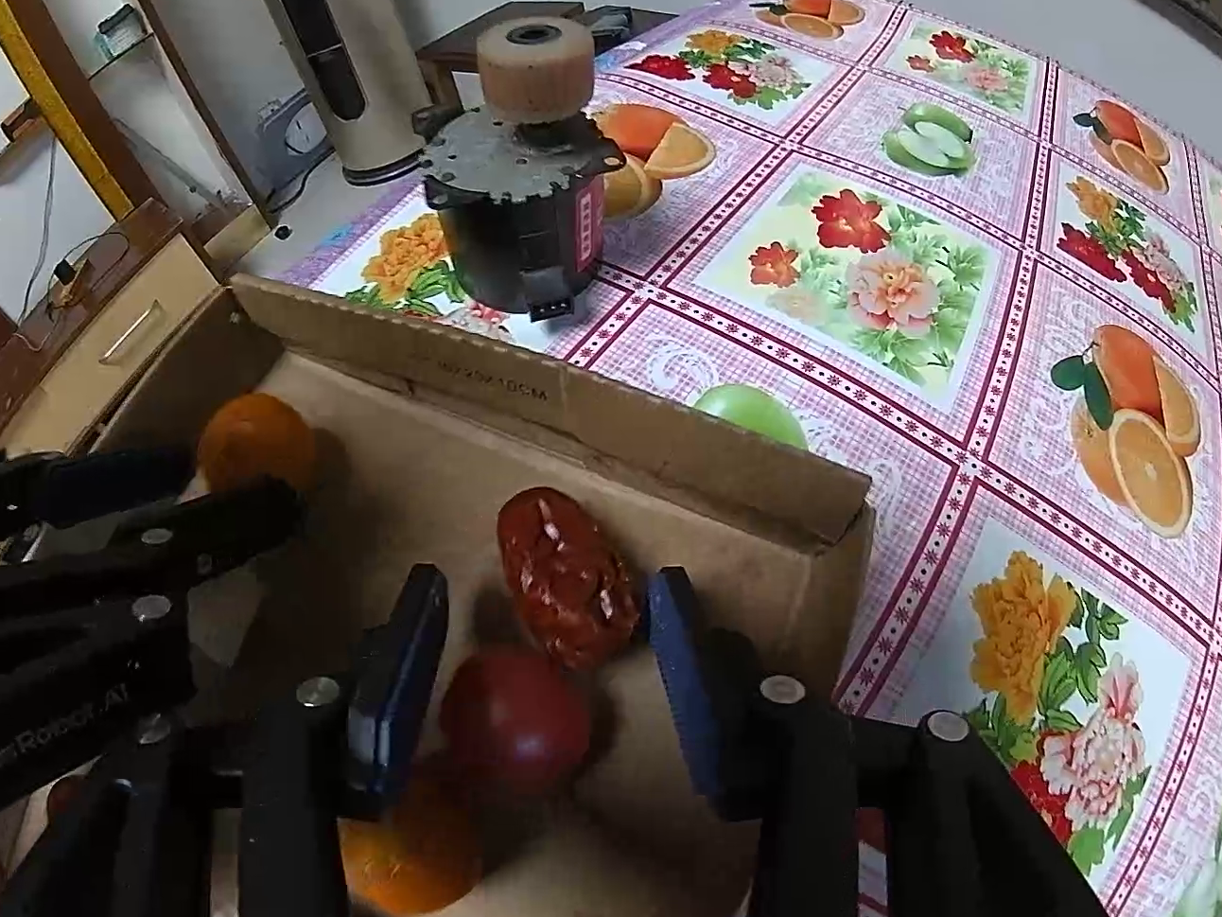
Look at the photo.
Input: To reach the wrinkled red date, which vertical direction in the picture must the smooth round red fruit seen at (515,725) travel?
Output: Up
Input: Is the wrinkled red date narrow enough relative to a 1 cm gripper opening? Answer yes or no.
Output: No
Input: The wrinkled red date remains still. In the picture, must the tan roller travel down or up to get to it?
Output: Down
